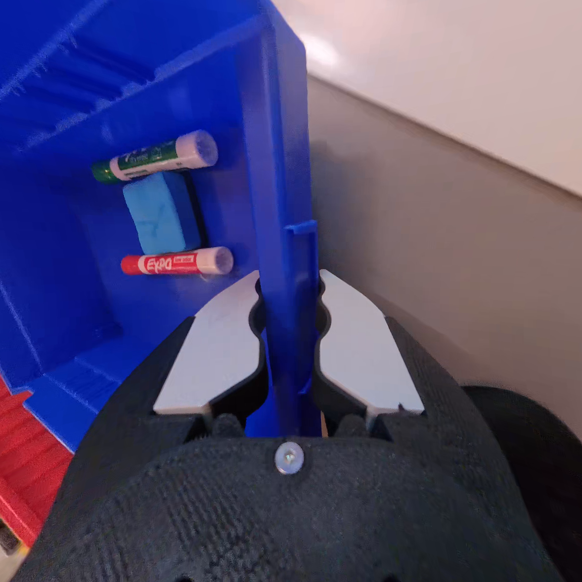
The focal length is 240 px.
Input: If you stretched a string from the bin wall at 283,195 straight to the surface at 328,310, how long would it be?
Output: About 4.8 centimetres apart.
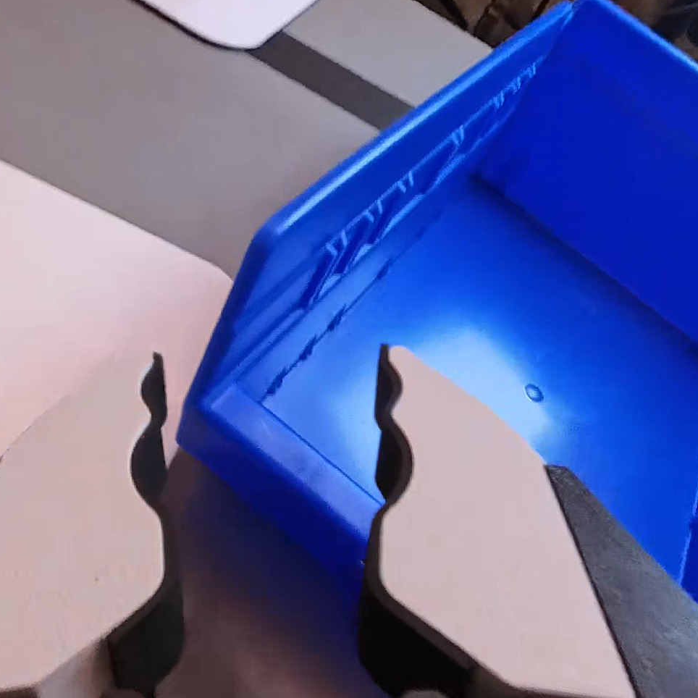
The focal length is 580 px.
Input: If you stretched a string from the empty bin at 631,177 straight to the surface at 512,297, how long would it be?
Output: About 9.4 centimetres apart.
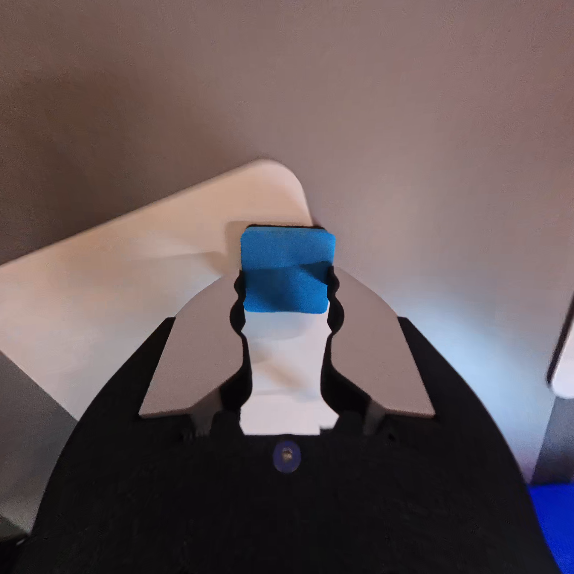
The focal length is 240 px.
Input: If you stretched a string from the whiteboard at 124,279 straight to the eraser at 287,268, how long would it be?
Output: About 10.5 centimetres apart.
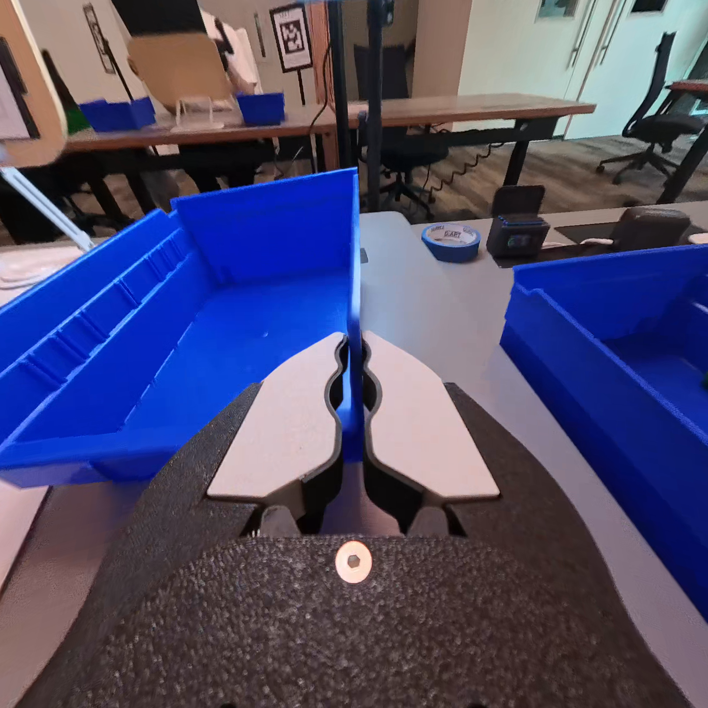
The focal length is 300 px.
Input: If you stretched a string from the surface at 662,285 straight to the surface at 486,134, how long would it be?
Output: About 162.6 centimetres apart.
